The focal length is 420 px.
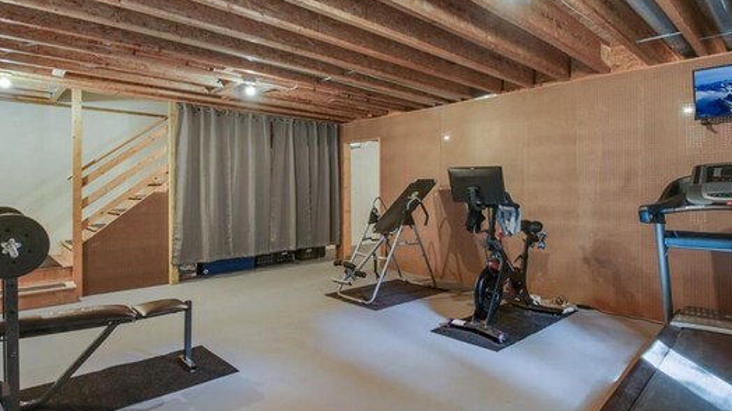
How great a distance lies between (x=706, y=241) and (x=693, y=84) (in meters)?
1.49

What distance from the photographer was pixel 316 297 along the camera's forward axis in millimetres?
5316

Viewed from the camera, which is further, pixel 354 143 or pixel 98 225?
pixel 354 143

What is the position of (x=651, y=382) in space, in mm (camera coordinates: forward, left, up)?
(2429, -1673, -1031)

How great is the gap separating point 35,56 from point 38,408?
3.07m

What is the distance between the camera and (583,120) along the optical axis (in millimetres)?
4517

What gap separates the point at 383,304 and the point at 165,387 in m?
2.50

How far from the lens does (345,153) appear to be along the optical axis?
798 centimetres

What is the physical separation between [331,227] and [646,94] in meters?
5.46

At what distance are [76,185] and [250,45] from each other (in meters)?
3.17

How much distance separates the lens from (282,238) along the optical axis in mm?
7348

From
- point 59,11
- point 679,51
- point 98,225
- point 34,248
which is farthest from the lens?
point 98,225

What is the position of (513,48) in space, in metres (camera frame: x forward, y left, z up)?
(3.67, -1.32, 1.40)

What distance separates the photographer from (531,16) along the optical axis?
3006mm

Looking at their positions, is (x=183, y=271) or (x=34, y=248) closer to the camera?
(x=34, y=248)

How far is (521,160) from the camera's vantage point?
16.7 feet

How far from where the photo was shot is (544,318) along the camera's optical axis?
4.23 metres

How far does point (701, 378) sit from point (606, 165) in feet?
8.04

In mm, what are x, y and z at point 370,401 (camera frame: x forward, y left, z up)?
(2741, -37, -1237)

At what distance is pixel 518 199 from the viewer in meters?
5.14

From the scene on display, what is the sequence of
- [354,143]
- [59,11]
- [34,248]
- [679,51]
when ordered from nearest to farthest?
1. [34,248]
2. [59,11]
3. [679,51]
4. [354,143]

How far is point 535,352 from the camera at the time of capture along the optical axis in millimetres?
3403

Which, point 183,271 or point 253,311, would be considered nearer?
point 253,311
